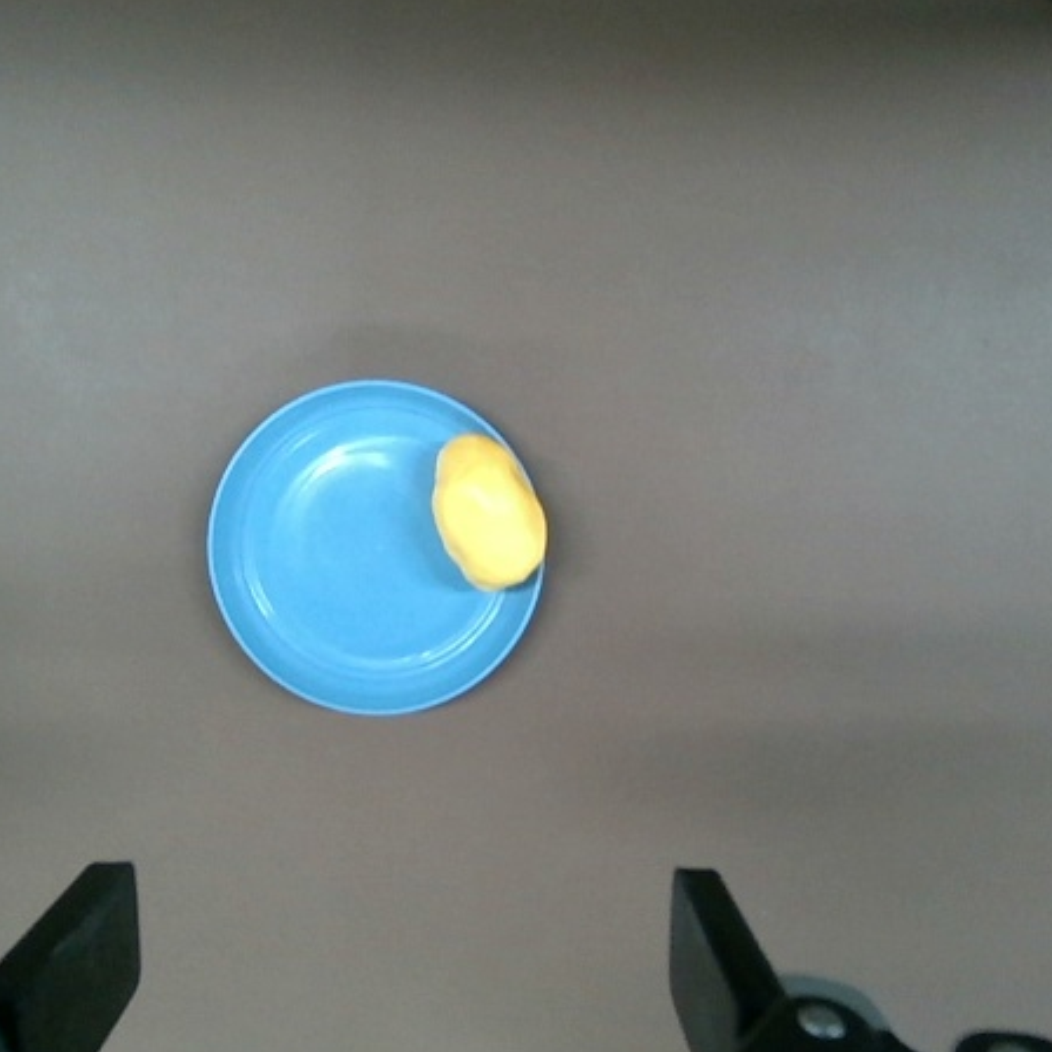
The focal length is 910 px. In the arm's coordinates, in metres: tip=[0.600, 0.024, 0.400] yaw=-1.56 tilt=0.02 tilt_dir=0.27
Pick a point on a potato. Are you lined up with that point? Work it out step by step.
Potato: pixel (484, 513)
Going straight down, the gripper lands at: (453, 593)
Error right in the picture ~ 0.020 m
Error up in the picture ~ 0.051 m
Picture right, in the arm's axes = (cos(yaw), sin(yaw)) = (cos(-1.56), sin(-1.56)) = (0.011, -1.000)
Picture up, in the arm's axes = (-sin(yaw), cos(yaw)) = (1.000, 0.011)
Move = error right * picture right + error up * picture up = 0.020 * (0.011, -1.000) + 0.051 * (1.000, 0.011) = (0.051, -0.019) m
Target = tip + move = (0.600, 0.024) + (0.051, -0.019) = (0.651, 0.005) m
Length of the move = sqrt(0.051**2 + (-0.019)**2) = 0.054 m
Lined up (within 0.02 m)? 0.054 >= 0.02, so no
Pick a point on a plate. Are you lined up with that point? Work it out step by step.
Plate: pixel (332, 569)
Going straight down, the gripper lands at: (453, 593)
Error right in the picture ~ -0.074 m
Error up in the picture ~ 0.015 m
Picture right, in the arm's axes = (cos(yaw), sin(yaw)) = (cos(-1.56), sin(-1.56)) = (0.011, -1.000)
Picture up, in the arm's axes = (-sin(yaw), cos(yaw)) = (1.000, 0.011)
Move = error right * picture right + error up * picture up = -0.074 * (0.011, -1.000) + 0.015 * (1.000, 0.011) = (0.014, 0.074) m
Target = tip + move = (0.600, 0.024) + (0.014, 0.074) = (0.614, 0.098) m
Length of the move = sqrt(0.014**2 + 0.074**2) = 0.075 m
Lined up (within 0.02 m)? 0.075 >= 0.02, so no
